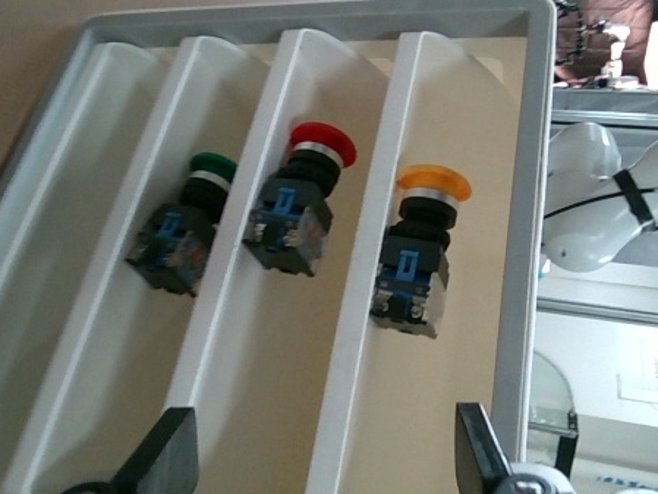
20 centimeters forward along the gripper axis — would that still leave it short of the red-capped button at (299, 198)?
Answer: No.
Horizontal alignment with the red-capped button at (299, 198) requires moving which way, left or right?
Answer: Left.
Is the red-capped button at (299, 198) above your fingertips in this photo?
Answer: Yes.
